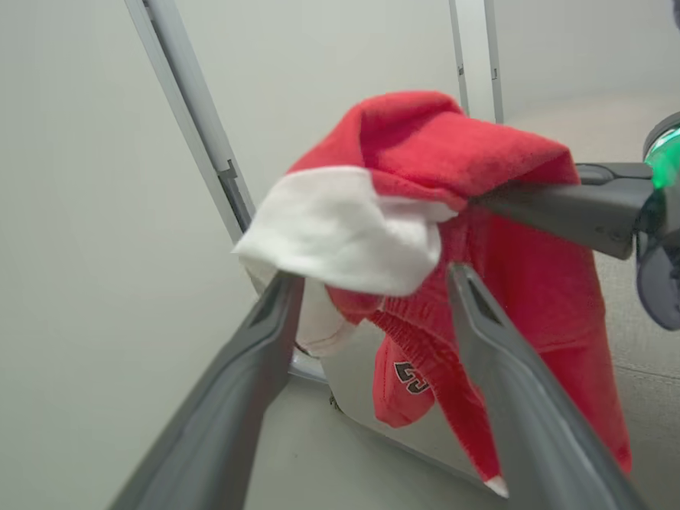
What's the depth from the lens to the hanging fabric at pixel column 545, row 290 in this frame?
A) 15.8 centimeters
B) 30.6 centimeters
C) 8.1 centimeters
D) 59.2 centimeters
A
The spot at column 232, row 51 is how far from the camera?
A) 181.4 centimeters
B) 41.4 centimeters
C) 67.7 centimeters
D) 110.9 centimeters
C
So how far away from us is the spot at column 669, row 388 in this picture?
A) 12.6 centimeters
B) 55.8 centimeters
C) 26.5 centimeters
C
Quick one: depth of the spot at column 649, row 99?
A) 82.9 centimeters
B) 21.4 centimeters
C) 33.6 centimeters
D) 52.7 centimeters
A
